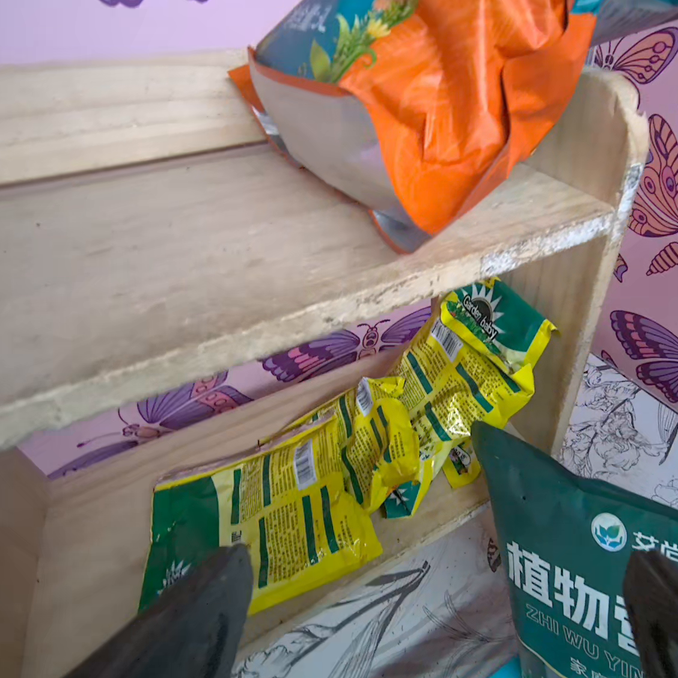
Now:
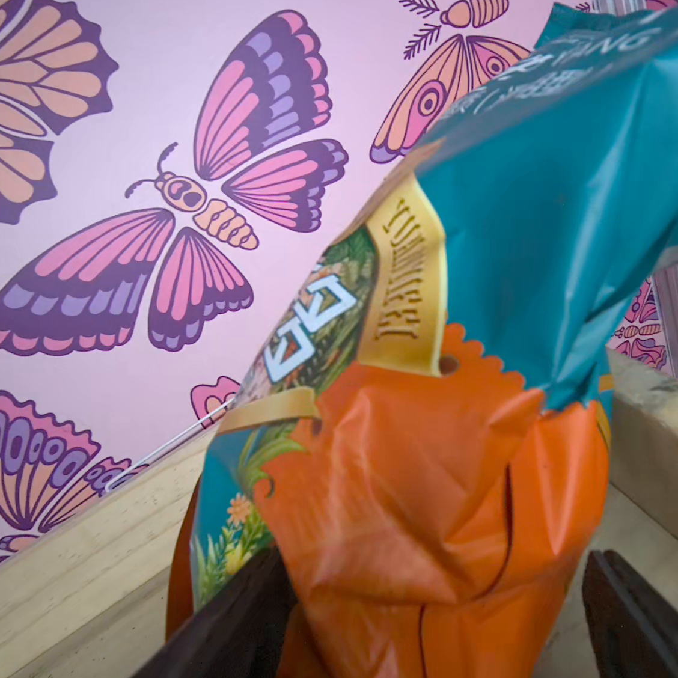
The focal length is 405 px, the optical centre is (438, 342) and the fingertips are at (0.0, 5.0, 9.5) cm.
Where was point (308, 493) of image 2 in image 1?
out of view
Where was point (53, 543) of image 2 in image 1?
[39, 74]
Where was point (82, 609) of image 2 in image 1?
[78, 155]
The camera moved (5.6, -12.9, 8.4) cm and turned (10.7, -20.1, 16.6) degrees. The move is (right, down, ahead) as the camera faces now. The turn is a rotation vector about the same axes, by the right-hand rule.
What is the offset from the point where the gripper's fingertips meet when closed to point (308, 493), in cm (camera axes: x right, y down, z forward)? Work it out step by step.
Same point in image 1: out of view, so can't triangulate
Estimated depth: about 7.9 cm
Right of the camera: about -2.5 cm
Down from the camera: about 2.8 cm
From the fingertips = (right, down, depth) - fingertips = (-2.5, 2.8, 7.9) - (0.0, 5.0, 9.5) = (-2.5, -2.2, -1.6) cm
Between the fingers? no
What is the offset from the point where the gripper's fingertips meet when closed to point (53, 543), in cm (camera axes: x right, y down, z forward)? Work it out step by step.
Same point in image 1: (39, 74)
Lens distortion: small, but non-square pixels can throw off triangulation
Estimated depth: about 20.4 cm
Right of the camera: about -19.4 cm
Down from the camera: about 9.6 cm
From the fingertips = (right, down, depth) - fingertips = (-19.4, 9.6, 20.4) - (0.0, 5.0, 9.5) = (-19.4, 4.6, 10.9) cm
Between the fingers? no
